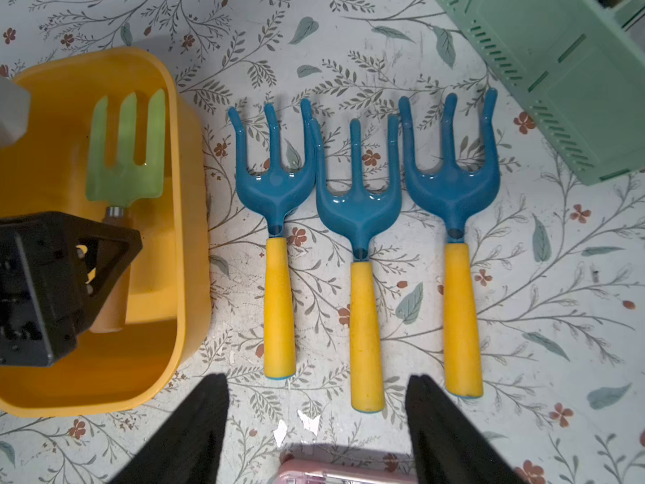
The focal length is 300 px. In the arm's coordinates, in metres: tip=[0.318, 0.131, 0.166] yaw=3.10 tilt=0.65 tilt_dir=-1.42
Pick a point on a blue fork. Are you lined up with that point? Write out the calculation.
Blue fork: pixel (271, 194)
Where the gripper would land if lowered vertically: (348, 322)
Offset right in the picture ~ -0.068 m
Offset up in the picture ~ 0.099 m
Picture right, in the arm's axes = (cos(yaw), sin(yaw)) = (cos(3.10), sin(3.10)) = (-0.999, 0.042)
Picture up, in the arm's axes = (-sin(yaw), cos(yaw)) = (-0.042, -0.999)
Move = offset right * picture right + offset up * picture up = -0.068 * (-0.999, 0.042) + 0.099 * (-0.042, -0.999) = (0.064, -0.102) m
Goal = tip + move = (0.318, 0.131) + (0.064, -0.102) = (0.382, 0.029) m
Length of the move = sqrt(0.064**2 + (-0.102)**2) = 0.120 m
Lined up (within 0.02 m)? 0.120 >= 0.02, so no
